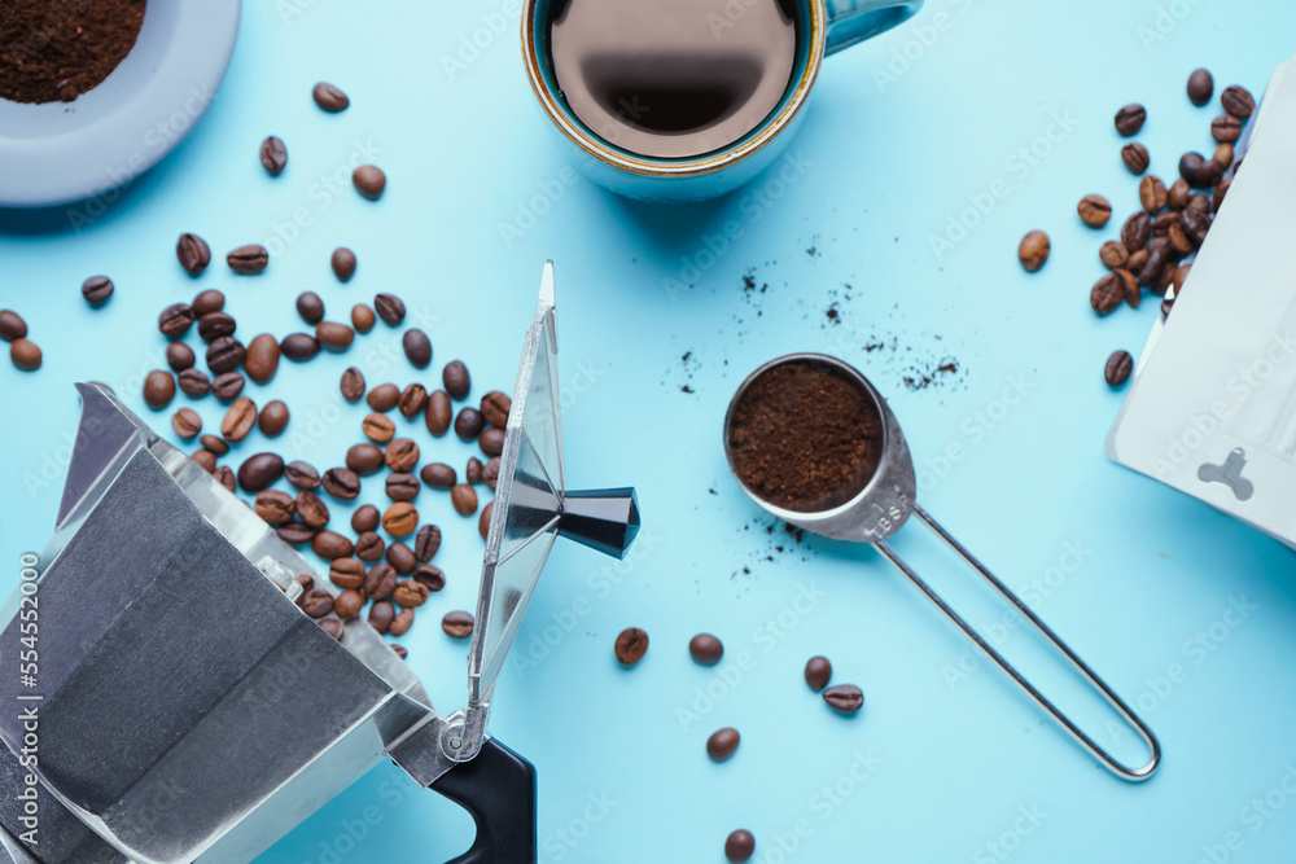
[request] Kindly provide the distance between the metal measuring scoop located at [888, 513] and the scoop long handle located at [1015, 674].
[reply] Roughly 59 millimetres.
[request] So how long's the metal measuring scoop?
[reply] I'd put the metal measuring scoop at 161 millimetres.
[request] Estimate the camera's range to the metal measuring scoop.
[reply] Depth: 345 millimetres.
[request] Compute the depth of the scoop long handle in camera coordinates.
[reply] About 346 millimetres.
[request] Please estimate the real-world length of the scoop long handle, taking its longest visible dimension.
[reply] Approximately 103 millimetres.
